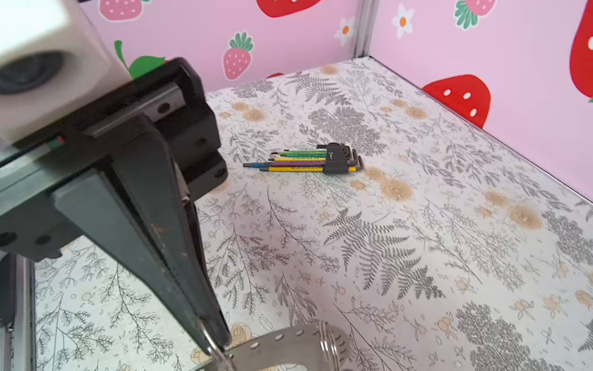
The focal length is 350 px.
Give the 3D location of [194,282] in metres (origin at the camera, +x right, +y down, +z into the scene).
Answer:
(-0.039, 0.034, 0.129)

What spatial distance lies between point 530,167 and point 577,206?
3.27 inches

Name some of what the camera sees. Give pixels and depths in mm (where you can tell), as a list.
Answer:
- keyring (269, 341)
- black holder (337, 161): 521 mm

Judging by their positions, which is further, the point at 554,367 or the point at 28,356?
the point at 554,367

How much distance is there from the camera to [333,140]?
59.5 centimetres

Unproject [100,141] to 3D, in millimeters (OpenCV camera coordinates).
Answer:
(-76, -16, 131)

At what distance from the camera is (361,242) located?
0.444m

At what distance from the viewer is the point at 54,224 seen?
13.6 centimetres

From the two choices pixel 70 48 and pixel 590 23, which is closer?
pixel 70 48

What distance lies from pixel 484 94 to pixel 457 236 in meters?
0.323

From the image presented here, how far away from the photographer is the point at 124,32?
2.006 feet

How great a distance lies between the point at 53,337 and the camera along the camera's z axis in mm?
329

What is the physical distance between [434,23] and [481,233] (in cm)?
43.4

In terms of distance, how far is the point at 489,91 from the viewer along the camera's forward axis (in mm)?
651

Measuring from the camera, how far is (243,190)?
49.6 centimetres

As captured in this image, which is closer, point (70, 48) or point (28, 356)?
point (70, 48)

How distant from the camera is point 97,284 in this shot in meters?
0.373

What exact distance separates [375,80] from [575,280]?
48.4 cm
